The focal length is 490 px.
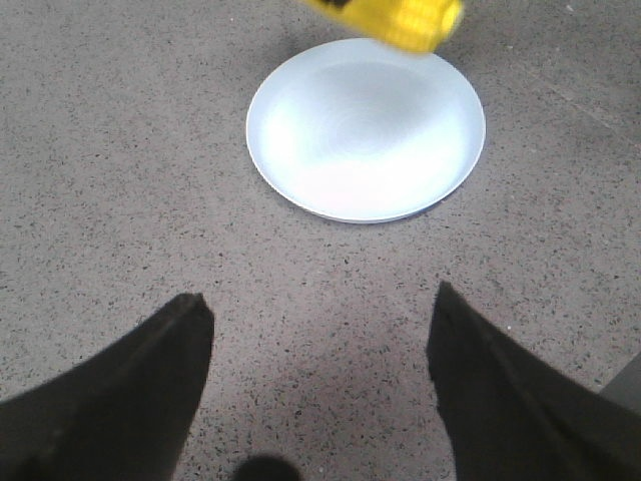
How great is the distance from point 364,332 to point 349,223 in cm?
8.0

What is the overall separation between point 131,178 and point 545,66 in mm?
356

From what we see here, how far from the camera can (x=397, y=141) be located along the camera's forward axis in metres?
0.386

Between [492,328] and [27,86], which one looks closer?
[492,328]

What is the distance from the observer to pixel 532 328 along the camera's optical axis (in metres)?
0.308

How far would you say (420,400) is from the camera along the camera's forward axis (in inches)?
11.44

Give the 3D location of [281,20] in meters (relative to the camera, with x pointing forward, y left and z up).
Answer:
(0.478, 0.038, 0.191)

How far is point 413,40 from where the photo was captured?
0.264 meters

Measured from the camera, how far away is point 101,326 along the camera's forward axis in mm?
327

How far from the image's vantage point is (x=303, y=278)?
335mm

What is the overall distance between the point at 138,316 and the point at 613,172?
1.153 feet

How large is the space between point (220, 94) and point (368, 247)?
7.75 inches

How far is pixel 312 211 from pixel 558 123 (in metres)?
0.210

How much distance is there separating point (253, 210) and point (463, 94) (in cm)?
19.0

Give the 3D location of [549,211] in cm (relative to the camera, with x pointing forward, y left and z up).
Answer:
(35.0, -16.1, 0.5)

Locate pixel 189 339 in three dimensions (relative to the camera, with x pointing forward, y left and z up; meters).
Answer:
(0.105, 0.028, -0.026)

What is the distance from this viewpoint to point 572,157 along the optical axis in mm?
372

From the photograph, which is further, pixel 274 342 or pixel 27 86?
pixel 27 86

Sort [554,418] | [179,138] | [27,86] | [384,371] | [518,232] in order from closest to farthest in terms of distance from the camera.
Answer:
[554,418] < [384,371] < [518,232] < [179,138] < [27,86]

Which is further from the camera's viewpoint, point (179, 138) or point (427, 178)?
point (179, 138)

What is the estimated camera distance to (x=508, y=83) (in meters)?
0.415

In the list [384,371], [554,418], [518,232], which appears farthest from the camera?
[518,232]

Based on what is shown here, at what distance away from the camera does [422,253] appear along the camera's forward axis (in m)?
0.339
